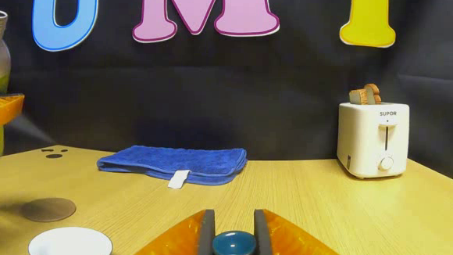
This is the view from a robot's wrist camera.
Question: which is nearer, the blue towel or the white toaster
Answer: The nearer one is the white toaster.

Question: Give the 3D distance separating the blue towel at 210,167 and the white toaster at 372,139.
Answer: They're about 35.5 cm apart.

